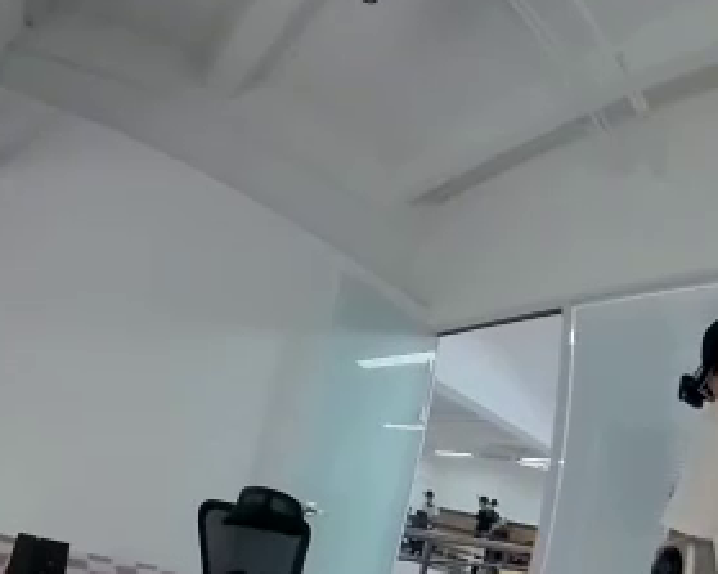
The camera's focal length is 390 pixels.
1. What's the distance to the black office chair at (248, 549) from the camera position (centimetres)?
122.0 centimetres
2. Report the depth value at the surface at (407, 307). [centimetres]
267.9 centimetres
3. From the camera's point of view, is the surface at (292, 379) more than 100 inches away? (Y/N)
N
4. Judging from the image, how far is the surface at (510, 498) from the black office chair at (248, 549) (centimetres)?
356.4 centimetres
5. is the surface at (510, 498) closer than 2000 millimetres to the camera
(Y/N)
N
